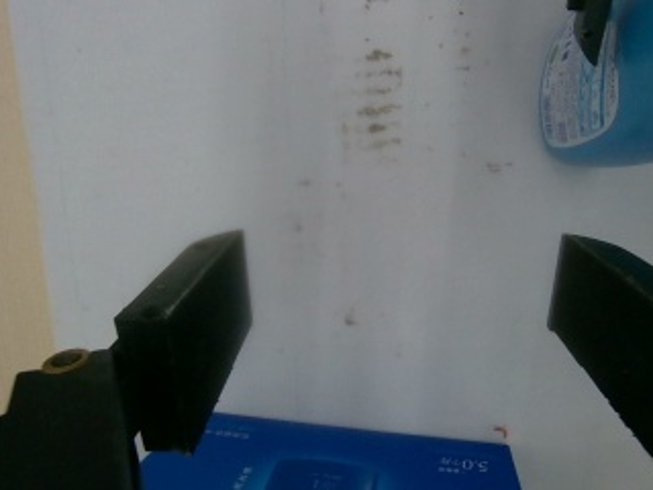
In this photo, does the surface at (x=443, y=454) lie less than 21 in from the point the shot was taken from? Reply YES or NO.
YES
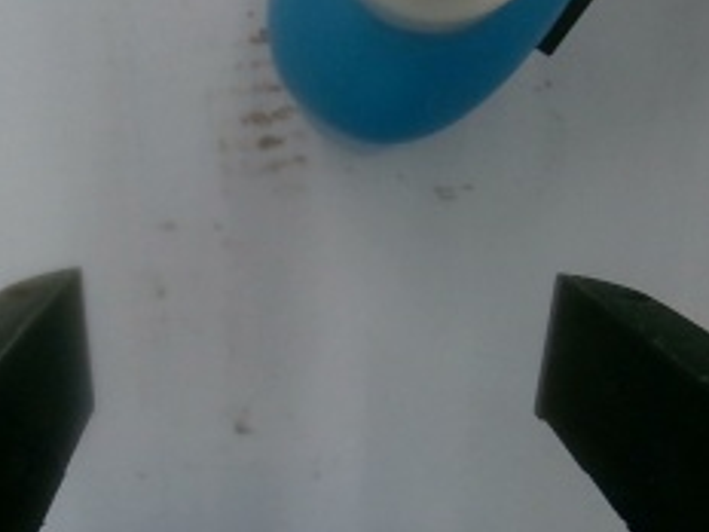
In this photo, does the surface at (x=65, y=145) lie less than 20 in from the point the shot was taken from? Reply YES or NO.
YES
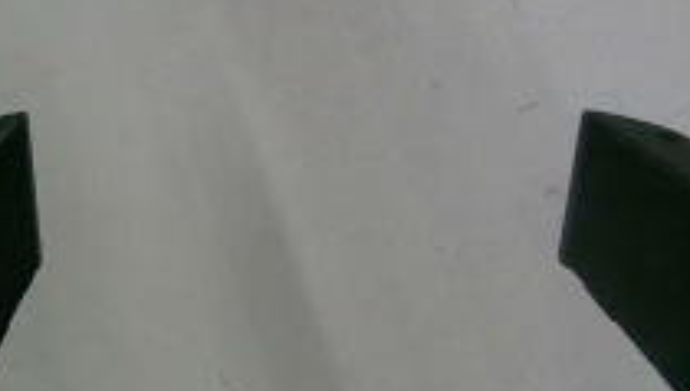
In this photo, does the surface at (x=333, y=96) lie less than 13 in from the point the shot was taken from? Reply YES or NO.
YES
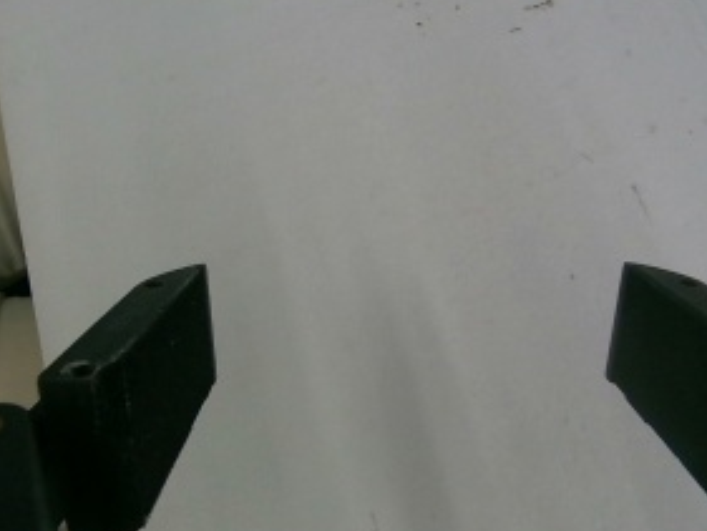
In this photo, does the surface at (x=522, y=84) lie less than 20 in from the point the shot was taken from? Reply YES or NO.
YES
